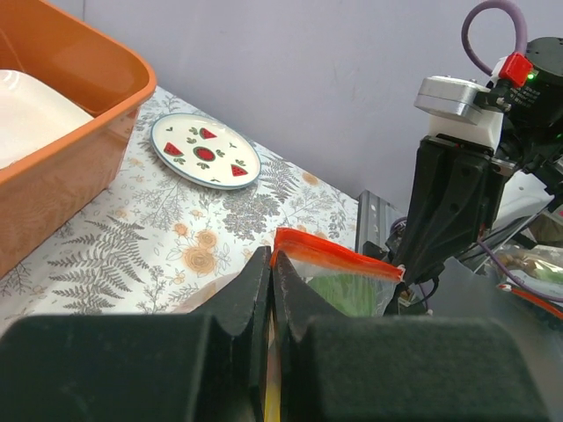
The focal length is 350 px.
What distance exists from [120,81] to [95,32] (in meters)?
0.060

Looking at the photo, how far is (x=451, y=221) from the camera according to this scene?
0.297 m

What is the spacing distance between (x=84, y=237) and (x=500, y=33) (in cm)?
72.9

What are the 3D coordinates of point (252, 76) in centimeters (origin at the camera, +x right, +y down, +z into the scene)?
(-4.8, -29.1, 72.5)

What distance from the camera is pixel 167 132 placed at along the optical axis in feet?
2.026

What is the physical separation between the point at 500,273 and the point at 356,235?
0.406 metres

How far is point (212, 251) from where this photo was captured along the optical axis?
483mm

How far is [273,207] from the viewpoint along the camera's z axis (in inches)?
24.38

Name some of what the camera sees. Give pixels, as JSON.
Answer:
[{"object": "strip", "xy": [339, 255]}]

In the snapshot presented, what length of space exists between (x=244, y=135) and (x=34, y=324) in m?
0.777

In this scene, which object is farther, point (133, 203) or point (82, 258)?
point (133, 203)

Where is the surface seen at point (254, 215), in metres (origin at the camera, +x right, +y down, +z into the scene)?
(-0.033, 0.003, 0.579)

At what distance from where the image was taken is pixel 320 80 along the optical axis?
0.699 m

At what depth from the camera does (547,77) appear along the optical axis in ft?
0.881

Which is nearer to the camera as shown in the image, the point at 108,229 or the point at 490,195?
the point at 490,195

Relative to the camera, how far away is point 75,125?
1.341 ft

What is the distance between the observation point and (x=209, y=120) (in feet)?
2.272

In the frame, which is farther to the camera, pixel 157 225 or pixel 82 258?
pixel 157 225
